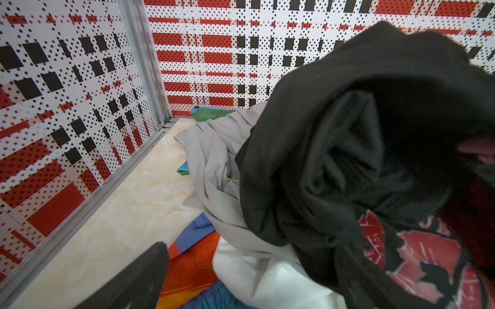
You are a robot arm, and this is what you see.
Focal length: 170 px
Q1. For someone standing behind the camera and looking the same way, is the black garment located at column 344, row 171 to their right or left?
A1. right

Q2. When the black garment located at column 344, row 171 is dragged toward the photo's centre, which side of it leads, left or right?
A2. left

